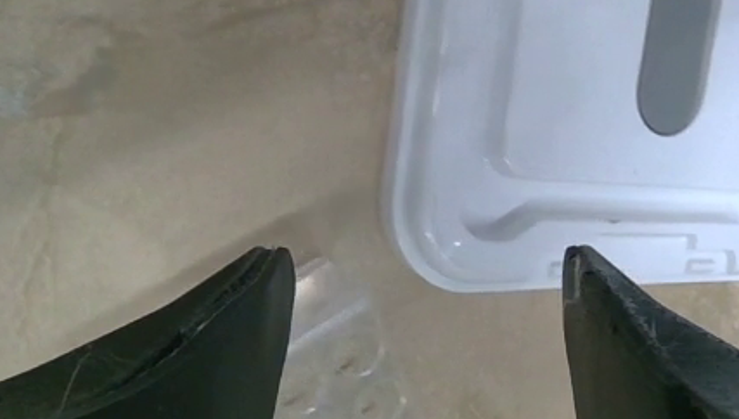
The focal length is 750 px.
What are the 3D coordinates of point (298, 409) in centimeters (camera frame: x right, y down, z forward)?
(-2.2, 6.4, 25.1)

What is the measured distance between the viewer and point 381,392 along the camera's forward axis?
26.4cm

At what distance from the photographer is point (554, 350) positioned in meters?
0.294

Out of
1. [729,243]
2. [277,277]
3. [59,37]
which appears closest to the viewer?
[277,277]

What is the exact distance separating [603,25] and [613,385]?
0.642 ft

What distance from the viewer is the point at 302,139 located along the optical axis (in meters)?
0.231

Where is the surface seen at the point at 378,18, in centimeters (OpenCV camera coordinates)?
(0.3, -6.0, 23.2)

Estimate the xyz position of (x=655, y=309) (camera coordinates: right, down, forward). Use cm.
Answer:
(4.1, 1.4, 10.4)

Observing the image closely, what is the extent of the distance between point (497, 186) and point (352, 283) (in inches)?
2.45

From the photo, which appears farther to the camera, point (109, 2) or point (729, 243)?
point (729, 243)

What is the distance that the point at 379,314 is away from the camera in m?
0.257

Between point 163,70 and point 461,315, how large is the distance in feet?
0.436

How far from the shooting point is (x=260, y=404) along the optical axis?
0.421 ft

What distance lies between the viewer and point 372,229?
249 mm

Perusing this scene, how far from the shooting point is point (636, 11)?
26.9 centimetres

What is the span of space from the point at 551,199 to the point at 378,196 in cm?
7.0

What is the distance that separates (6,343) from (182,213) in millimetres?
54

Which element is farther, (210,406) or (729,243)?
(729,243)

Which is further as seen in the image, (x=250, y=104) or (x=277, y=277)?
(x=250, y=104)

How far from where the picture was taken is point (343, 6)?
227 millimetres

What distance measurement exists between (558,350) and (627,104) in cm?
10.1

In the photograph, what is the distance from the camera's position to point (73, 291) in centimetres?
21.5

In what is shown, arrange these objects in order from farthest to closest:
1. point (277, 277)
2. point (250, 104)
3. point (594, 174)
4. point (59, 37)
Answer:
1. point (594, 174)
2. point (250, 104)
3. point (59, 37)
4. point (277, 277)
